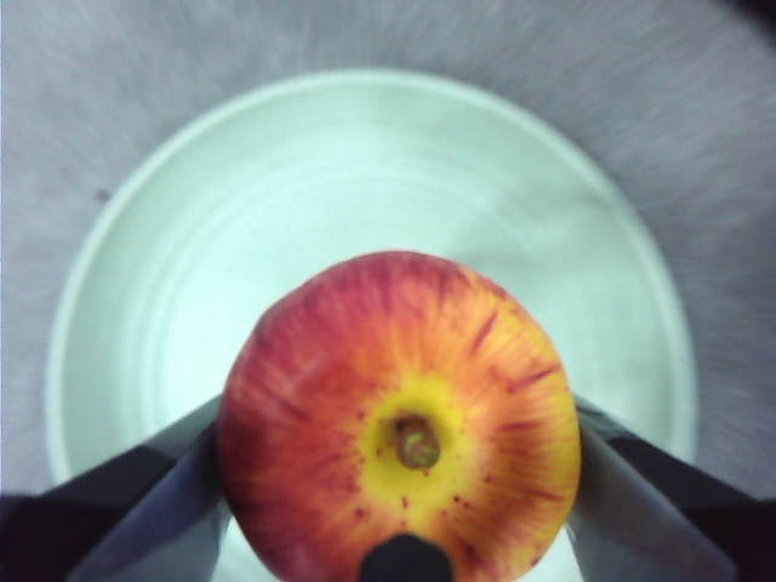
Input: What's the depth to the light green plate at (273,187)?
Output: 21.1 centimeters
